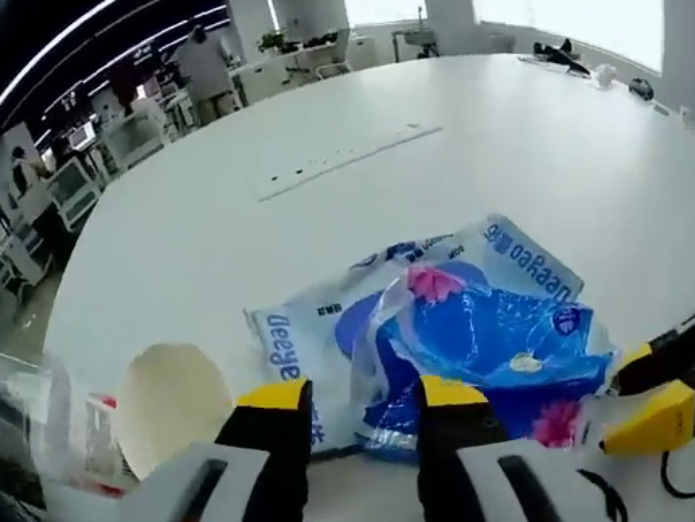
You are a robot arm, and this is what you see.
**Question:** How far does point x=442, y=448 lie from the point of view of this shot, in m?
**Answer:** ~0.065 metres

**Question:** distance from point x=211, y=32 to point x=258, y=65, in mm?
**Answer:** ~770 millimetres

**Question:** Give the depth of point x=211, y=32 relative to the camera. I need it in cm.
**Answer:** ~156.4 centimetres

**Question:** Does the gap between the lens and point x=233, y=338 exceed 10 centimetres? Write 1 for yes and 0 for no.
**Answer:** 1

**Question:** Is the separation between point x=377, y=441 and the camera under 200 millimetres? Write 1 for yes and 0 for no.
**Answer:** 1

